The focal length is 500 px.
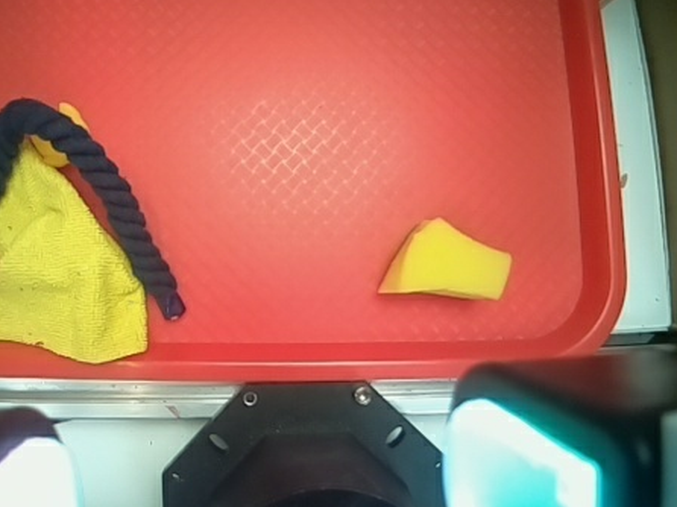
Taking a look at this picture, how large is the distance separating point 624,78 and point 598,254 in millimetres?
117

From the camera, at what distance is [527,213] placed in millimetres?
302

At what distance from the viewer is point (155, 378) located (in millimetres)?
252

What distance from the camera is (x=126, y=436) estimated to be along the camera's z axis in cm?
25.9

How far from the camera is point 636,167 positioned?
32.3 cm

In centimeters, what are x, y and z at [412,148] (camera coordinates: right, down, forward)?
(4.2, -6.0, 29.2)

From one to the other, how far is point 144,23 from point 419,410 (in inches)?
10.64

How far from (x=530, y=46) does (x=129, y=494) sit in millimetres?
346

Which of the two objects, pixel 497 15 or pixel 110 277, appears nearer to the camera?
pixel 110 277

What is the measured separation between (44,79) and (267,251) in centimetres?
16.2

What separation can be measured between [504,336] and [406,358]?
0.062 metres

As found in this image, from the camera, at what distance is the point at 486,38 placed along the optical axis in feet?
0.991

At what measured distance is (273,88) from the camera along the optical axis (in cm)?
28.0

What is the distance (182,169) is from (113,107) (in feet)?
0.178

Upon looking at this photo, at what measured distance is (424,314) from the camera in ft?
0.949

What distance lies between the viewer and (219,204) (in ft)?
0.894

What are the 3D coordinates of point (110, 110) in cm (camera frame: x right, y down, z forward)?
(-12.8, -8.1, 26.5)

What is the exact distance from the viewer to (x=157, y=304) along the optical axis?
10.29 inches

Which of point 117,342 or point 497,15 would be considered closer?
point 117,342

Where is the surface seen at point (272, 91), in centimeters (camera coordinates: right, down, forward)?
(-3.7, -9.2, 28.0)
